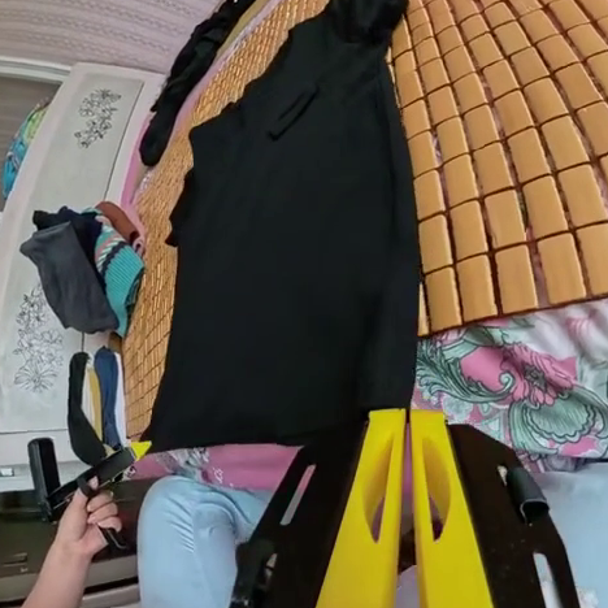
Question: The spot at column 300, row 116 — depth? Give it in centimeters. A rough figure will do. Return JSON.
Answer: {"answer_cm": 37}

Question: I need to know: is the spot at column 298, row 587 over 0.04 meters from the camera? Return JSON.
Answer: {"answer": true}

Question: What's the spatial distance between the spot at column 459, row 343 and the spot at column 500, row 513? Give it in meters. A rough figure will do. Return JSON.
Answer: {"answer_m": 0.15}

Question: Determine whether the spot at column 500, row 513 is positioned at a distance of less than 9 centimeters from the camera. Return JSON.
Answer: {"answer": true}

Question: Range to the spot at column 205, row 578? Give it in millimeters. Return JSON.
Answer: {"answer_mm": 413}

